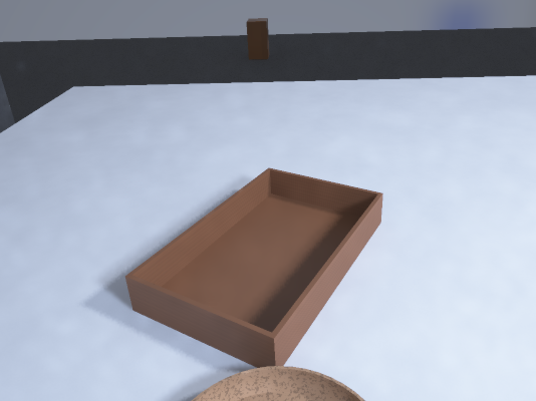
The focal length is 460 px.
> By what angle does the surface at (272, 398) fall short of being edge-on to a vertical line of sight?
90 degrees
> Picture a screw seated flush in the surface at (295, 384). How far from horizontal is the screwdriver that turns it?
23 degrees
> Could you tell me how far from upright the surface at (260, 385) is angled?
23 degrees
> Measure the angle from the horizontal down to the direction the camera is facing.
30 degrees
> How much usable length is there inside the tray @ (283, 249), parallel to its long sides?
16.2 centimeters
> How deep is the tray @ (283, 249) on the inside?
2.4 centimeters
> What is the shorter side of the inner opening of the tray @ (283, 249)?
10.0 centimeters
